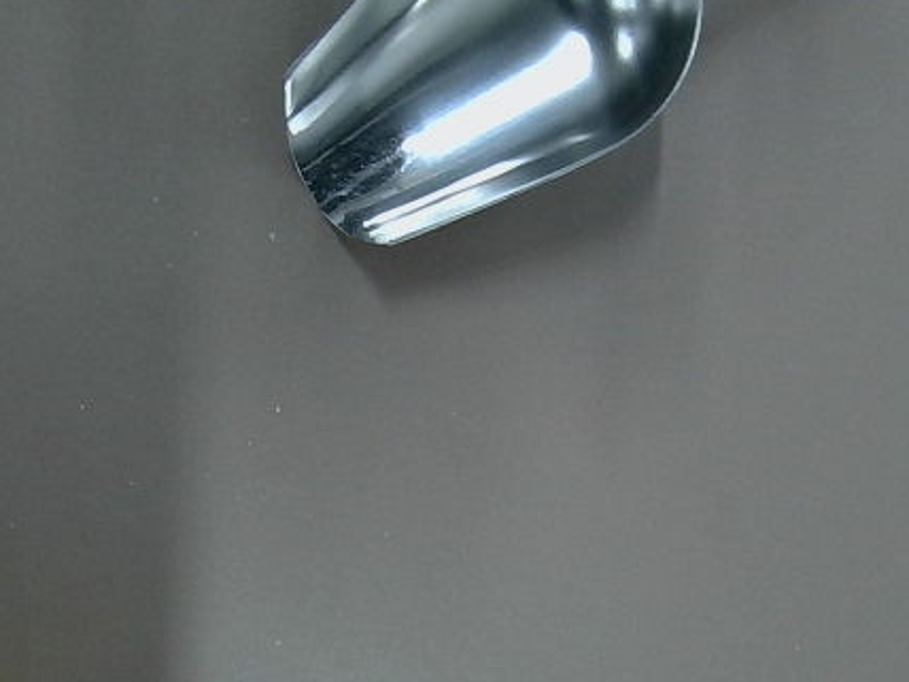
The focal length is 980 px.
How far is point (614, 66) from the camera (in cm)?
33.8
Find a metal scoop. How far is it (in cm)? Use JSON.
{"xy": [487, 103], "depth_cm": 34.1}
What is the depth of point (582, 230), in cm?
36.8
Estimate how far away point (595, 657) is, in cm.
37.6
